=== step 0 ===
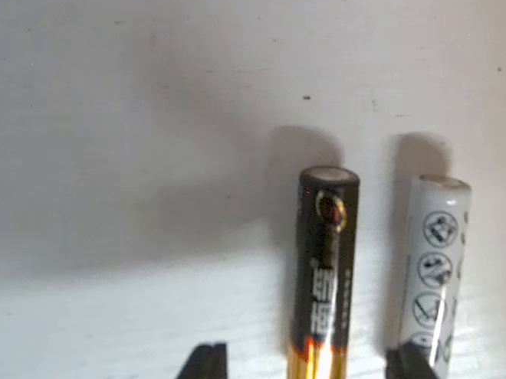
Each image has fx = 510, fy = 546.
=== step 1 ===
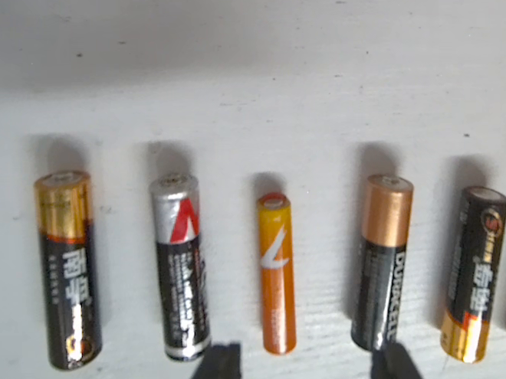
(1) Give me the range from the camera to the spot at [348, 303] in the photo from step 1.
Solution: approx. 172mm
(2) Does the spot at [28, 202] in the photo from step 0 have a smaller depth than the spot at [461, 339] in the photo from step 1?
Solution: yes
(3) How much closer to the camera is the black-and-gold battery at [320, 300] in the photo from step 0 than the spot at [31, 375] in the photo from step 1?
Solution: 53mm
